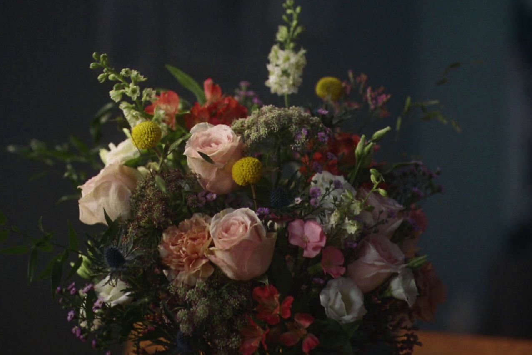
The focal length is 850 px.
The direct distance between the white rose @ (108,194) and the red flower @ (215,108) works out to 0.128 meters.
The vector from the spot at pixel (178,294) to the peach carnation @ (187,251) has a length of 0.038 meters.
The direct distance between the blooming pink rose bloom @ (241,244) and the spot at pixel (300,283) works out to 0.080 meters.
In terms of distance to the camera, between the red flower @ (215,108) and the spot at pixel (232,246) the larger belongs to the red flower @ (215,108).
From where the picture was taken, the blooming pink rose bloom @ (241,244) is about 0.672 meters away.
